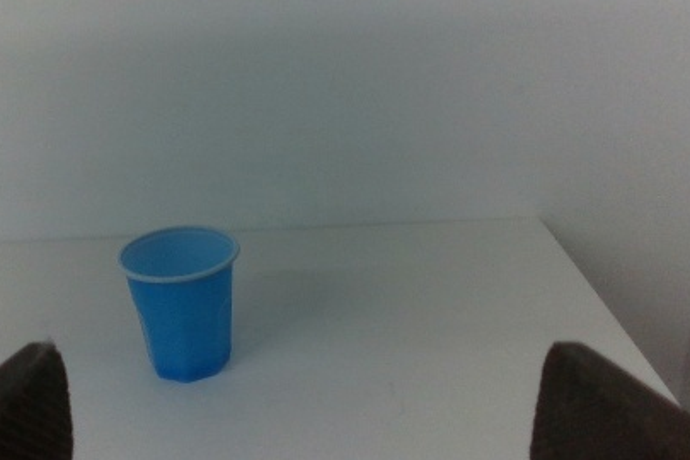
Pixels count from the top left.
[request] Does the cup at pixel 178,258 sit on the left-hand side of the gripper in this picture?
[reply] yep
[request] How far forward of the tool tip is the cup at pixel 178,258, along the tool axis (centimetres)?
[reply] 32.9
